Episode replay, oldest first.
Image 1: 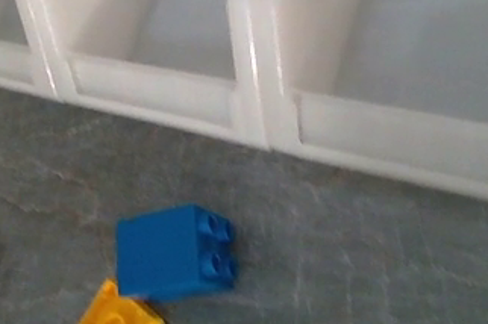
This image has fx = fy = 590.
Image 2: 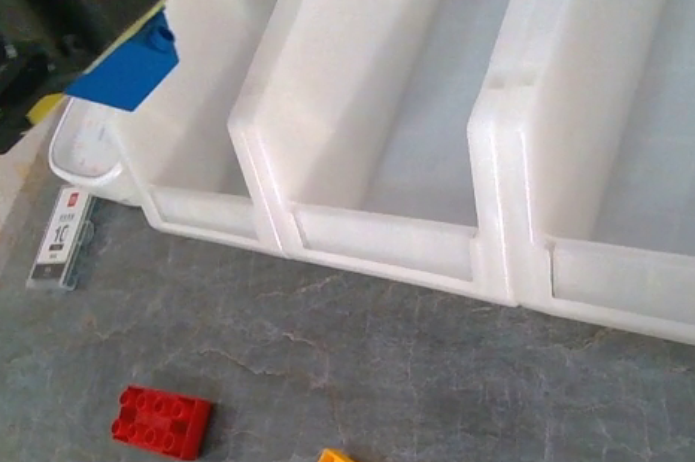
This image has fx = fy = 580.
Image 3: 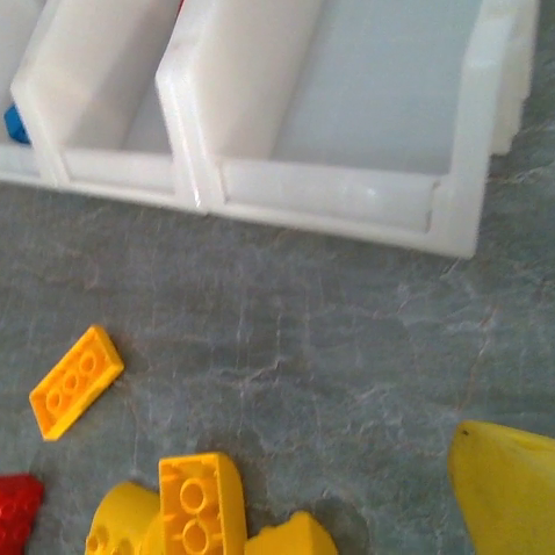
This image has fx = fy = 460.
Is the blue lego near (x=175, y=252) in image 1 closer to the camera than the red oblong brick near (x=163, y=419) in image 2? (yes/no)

yes

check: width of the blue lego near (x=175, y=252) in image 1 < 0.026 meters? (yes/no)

no

